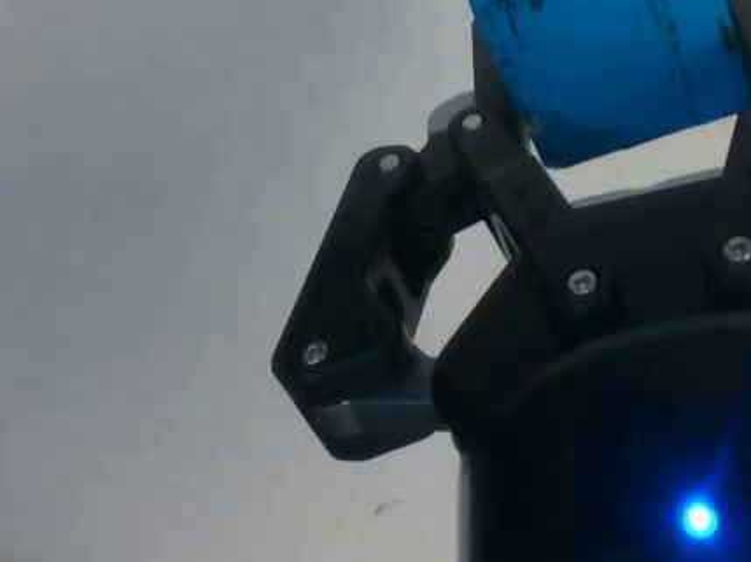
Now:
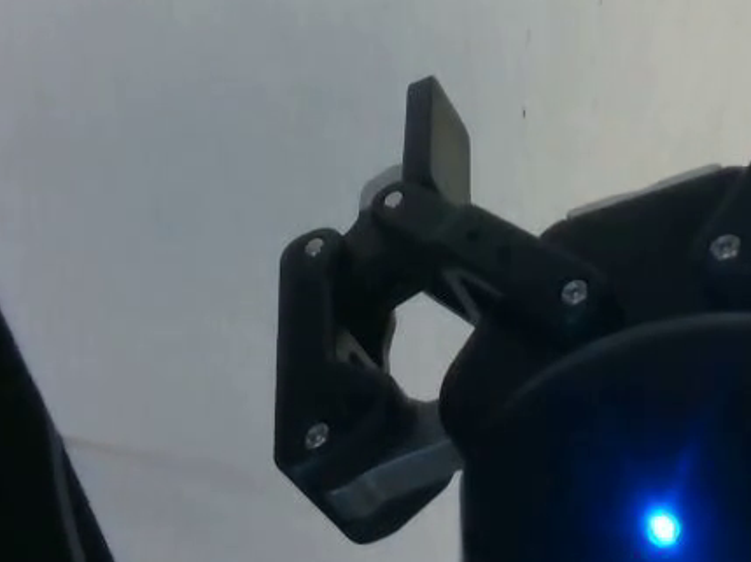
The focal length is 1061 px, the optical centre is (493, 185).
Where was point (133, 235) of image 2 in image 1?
[108, 199]
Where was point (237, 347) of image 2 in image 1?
[189, 365]
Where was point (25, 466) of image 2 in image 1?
out of view
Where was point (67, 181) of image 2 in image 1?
[45, 112]
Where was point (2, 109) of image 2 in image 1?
out of view
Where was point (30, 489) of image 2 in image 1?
out of view
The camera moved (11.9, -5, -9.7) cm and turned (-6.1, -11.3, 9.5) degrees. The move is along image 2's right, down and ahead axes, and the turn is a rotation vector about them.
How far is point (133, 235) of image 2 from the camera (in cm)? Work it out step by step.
Match in image 1: (108, 199)
Lens distortion: small
Corrected for the turn = (108, 199) rotated by (6.1, 11.3, -9.5) degrees = (329, 132)
Shift in x = 329 - 133 = 196 px
Pixels from centre = 329 - 493 = -164 px
Depth = (focal length · move right - pixels from centre · move ahead) / shift = (1061 · 11.9 - (-164) · (-9.7)) / 196 = (12625.9 - 1590.8) / 196 = 11035.1 / 196 = 56.3 cm
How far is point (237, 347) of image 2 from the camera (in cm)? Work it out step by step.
Match in image 1: (189, 365)
Lens distortion: small
Corrected for the turn = (189, 365) rotated by (6.1, 11.3, -9.5) degrees = (431, 275)
Shift in x = 431 - 237 = 194 px
Pixels from centre = 431 - 493 = -62 px
Depth = (focal length · move right - pixels from centre · move ahead) / shift = (1061 · 11.9 - (-62) · (-9.7)) / 194 = (12625.9 - 601.4) / 194 = 12024.5 / 194 = 62.0 cm
